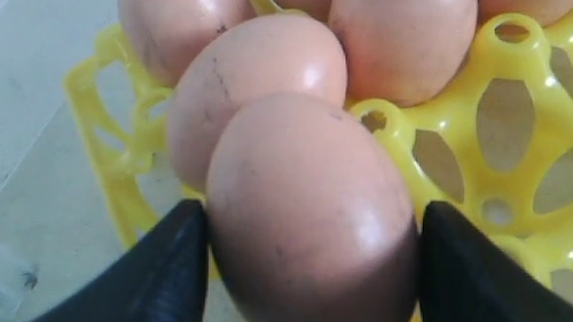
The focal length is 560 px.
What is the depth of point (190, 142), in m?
0.144
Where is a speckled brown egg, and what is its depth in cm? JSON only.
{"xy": [276, 53], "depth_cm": 14.0}
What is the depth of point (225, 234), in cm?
10.5
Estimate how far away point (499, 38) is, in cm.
16.9
